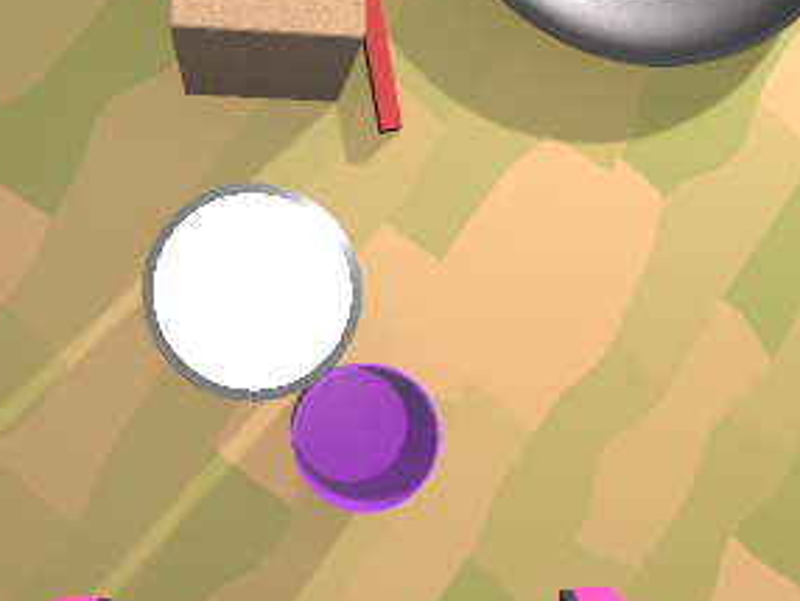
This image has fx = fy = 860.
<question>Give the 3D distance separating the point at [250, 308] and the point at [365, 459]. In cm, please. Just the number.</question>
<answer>14</answer>
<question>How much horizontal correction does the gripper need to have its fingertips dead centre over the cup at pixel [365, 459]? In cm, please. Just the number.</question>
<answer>3</answer>
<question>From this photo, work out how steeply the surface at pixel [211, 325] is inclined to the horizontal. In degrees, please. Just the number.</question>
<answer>0</answer>
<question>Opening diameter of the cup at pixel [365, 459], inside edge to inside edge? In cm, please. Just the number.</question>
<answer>6</answer>
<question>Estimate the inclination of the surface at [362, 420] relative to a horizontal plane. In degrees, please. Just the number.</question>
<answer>0</answer>
